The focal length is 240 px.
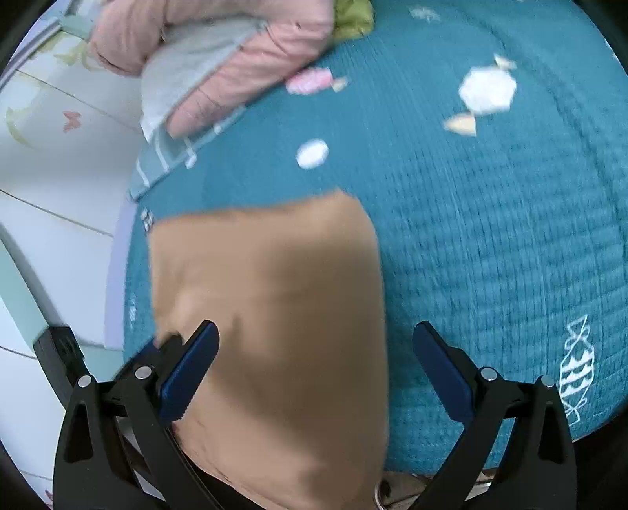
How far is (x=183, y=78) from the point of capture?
33.0cm

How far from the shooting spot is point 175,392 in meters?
0.061

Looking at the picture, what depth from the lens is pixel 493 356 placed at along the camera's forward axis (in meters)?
0.134

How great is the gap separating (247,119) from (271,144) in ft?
0.423

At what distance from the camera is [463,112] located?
0.187m

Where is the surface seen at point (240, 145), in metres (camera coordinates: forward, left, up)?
(0.381, 0.128, 0.195)

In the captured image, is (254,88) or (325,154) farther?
(254,88)

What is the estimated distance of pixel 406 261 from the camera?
0.632ft

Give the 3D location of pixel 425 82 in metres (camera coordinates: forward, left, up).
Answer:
(0.218, -0.139, 0.215)

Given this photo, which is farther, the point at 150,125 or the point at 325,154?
the point at 150,125

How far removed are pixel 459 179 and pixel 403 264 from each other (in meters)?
0.095

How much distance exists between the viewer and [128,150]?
58.8 centimetres

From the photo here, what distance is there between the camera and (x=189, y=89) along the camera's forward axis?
34.8 centimetres

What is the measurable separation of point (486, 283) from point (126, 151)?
95.8 centimetres

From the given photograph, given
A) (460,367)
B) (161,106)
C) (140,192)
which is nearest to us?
(460,367)

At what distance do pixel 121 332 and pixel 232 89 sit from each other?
0.669m

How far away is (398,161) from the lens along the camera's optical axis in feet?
0.718

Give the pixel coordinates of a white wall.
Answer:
[51,196]
